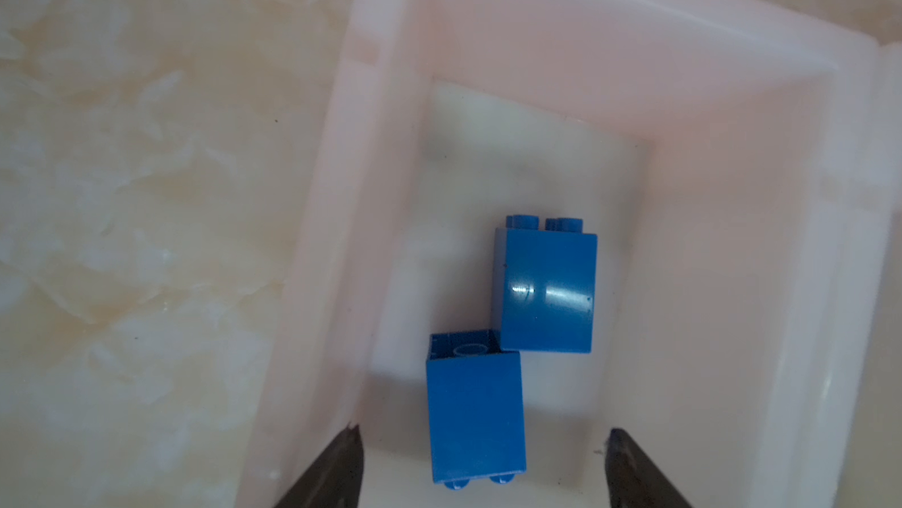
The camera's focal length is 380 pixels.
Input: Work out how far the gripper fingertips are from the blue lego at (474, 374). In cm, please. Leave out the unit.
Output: 3.5
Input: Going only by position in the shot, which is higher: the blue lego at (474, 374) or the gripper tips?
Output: the blue lego at (474, 374)
